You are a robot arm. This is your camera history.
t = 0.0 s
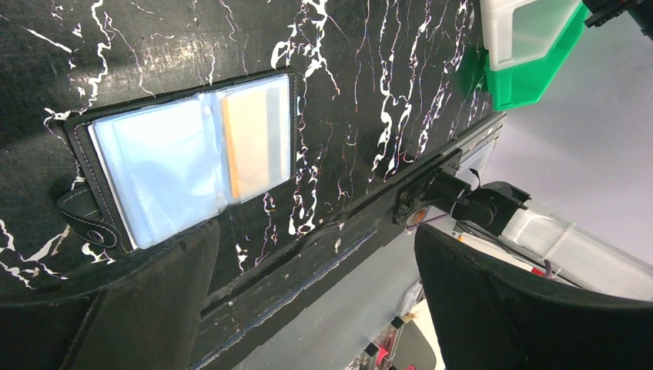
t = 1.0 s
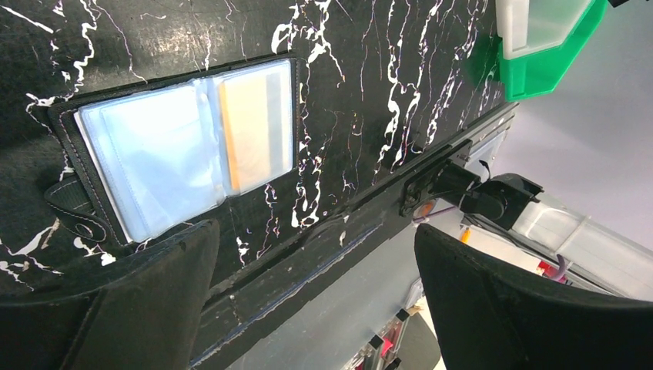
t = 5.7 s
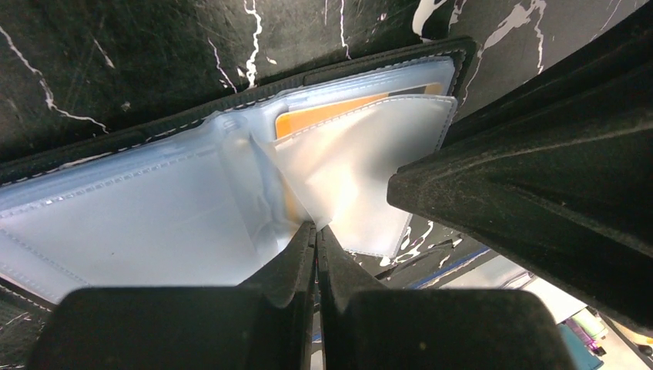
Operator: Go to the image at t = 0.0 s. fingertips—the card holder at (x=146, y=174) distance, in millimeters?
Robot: about 125 mm
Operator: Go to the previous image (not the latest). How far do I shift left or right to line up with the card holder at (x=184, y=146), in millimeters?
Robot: 85 mm to the left
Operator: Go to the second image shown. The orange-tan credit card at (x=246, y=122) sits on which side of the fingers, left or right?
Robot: left
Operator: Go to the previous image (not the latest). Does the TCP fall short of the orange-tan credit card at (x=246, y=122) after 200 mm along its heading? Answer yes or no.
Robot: no
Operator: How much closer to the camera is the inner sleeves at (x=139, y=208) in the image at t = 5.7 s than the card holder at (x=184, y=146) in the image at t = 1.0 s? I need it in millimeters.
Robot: 123 mm
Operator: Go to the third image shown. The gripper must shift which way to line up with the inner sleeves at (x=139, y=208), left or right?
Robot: left
